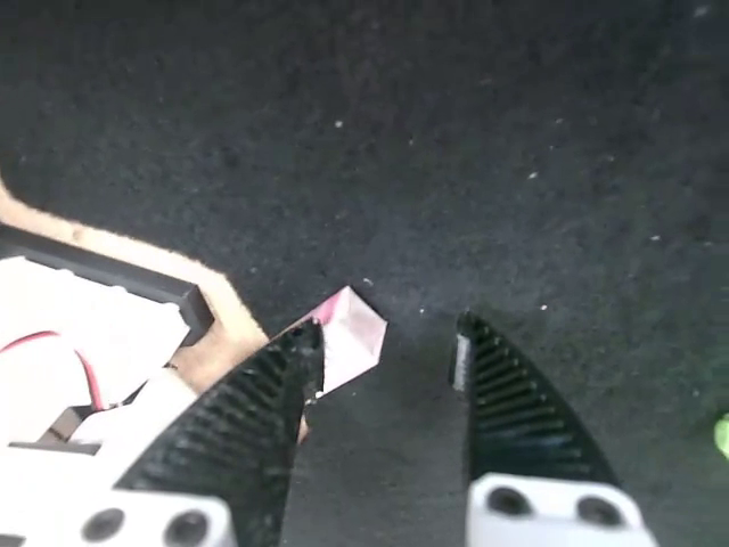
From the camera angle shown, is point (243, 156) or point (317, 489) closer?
point (243, 156)

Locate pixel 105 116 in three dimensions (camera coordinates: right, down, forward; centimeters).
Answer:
(-5.9, -3.5, 12.1)

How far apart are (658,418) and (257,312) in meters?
0.11

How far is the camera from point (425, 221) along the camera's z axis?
0.396ft

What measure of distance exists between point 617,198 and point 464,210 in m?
0.03

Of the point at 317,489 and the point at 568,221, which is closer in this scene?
the point at 568,221

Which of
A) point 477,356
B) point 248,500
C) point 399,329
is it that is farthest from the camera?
point 399,329

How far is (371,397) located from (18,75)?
12.2cm

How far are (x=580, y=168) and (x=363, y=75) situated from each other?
4.9 centimetres

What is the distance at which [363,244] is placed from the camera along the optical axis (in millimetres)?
127

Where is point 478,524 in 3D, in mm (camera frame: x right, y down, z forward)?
(17, 36, 73)

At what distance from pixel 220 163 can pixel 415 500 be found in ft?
0.41

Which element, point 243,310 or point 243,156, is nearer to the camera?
point 243,156

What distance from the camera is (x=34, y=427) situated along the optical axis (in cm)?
14.9

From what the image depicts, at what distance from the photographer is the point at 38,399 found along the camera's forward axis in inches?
5.83

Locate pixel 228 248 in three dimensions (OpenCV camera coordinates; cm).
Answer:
(-3.4, -0.5, 13.5)

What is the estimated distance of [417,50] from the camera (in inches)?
4.01

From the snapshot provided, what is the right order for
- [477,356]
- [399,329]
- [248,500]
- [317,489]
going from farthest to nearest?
[317,489] → [399,329] → [477,356] → [248,500]

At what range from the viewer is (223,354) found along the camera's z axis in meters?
0.16

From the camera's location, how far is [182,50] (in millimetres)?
110

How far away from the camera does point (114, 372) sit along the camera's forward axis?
0.481 feet

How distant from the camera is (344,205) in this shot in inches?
4.81
